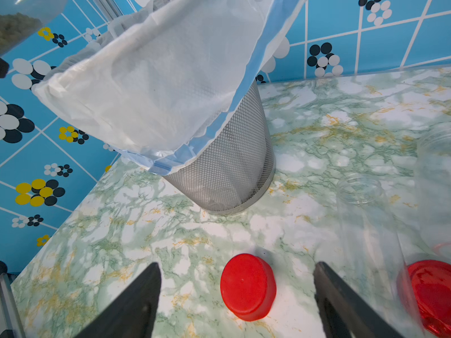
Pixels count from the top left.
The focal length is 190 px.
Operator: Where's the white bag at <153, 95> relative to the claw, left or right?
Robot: left
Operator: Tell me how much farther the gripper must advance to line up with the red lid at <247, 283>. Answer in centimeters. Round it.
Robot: approx. 9 centimeters
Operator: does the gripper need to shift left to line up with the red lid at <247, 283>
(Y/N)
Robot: N
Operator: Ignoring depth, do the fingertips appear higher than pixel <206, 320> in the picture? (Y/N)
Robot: Y
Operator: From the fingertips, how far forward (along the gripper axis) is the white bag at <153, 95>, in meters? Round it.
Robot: approx. 0.10 meters
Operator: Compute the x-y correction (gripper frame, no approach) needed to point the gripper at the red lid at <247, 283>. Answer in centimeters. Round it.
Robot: right: 2 centimeters / down: 14 centimeters
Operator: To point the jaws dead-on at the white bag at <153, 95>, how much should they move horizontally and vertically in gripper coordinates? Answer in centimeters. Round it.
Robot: left: 6 centimeters / up: 7 centimeters
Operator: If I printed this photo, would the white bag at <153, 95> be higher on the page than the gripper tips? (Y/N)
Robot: Y
